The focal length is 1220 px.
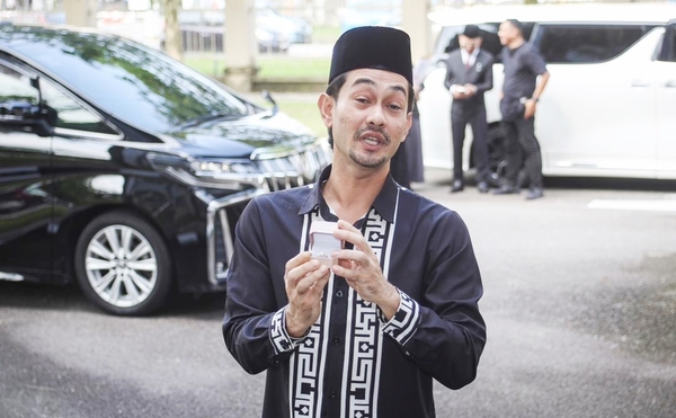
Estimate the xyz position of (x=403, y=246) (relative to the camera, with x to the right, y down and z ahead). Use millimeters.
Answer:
(152, 85, 2803)

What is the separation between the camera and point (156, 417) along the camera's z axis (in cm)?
600

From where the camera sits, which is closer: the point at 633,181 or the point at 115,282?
the point at 115,282

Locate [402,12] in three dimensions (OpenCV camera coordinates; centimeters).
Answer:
(119, -361, 2245)

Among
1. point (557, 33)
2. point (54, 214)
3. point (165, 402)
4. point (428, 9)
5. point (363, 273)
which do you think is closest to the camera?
point (363, 273)

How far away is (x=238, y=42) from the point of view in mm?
24406

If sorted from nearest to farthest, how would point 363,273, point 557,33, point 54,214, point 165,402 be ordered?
point 363,273 → point 165,402 → point 54,214 → point 557,33

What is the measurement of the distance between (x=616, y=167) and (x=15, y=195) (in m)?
7.45

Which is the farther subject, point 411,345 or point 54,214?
point 54,214

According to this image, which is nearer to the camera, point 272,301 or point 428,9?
point 272,301

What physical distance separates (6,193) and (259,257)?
558 cm

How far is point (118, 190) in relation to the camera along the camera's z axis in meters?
7.81

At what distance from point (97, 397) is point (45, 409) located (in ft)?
0.98

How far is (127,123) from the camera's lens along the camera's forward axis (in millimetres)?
7980

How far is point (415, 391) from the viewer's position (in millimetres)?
2826

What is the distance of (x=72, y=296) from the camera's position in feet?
28.7

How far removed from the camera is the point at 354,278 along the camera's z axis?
2514mm

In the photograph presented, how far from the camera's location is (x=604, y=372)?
6738 millimetres

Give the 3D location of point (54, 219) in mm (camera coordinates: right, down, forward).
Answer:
(-1855, 66, 7980)

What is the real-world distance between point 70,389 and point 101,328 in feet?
4.24

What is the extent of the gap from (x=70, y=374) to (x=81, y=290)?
211 cm

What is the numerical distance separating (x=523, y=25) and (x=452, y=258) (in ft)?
36.8

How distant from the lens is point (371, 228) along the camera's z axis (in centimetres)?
282
